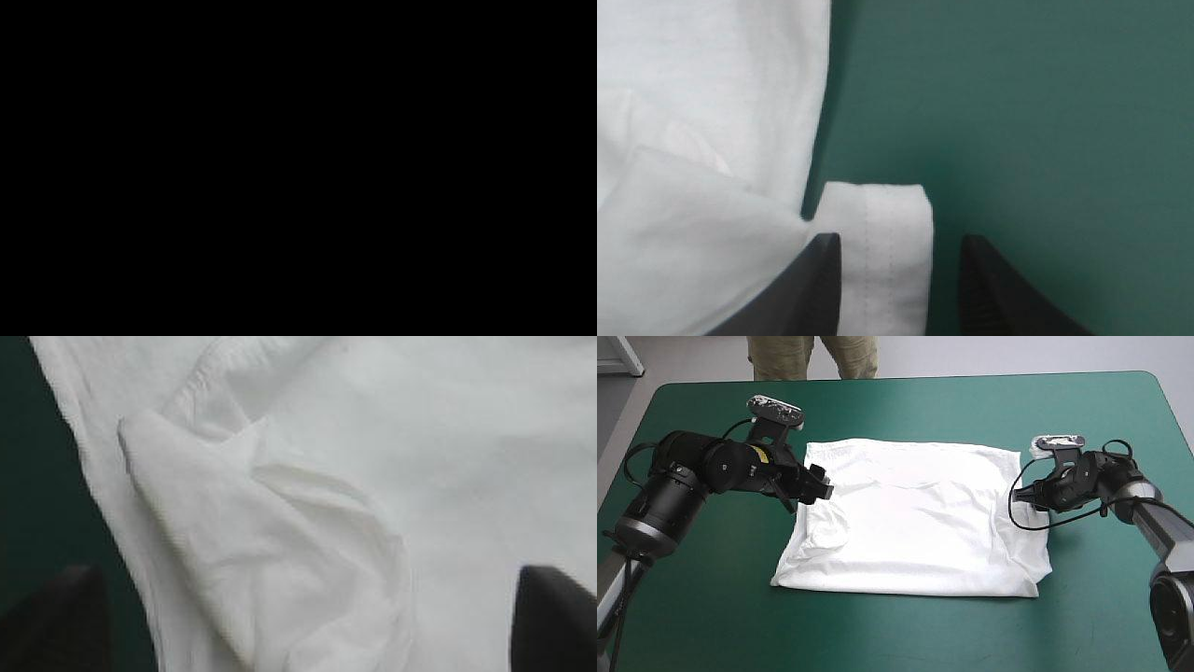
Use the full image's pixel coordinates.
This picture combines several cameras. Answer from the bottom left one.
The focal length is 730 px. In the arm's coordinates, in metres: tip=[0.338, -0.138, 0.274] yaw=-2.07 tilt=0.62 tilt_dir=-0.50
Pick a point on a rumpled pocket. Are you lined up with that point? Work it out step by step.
Rumpled pocket: at (287, 597)
Spot straight below the gripper: (317, 618)
Gap right in the image ≈ -0.010 m
Gap up in the image ≈ 0.008 m
Image right, in the arm's axes = (cos(yaw), sin(yaw)) = (cos(-2.07), sin(-2.07)) = (-0.479, -0.878)
Image up, in the arm's axes = (-sin(yaw), cos(yaw)) = (0.878, -0.479)
Move = gap right × image right + gap up × image up = -0.010 × (-0.479, -0.878) + 0.008 × (0.878, -0.479) = (0.012, 0.005) m
Goal = tip + move = (0.338, -0.138) + (0.012, 0.005) = (0.350, -0.133) m
Distance to move = √(0.012² + 0.005²) = 0.013 m
Lined up (within 0.02 m)? 0.013 < 0.02, so yes
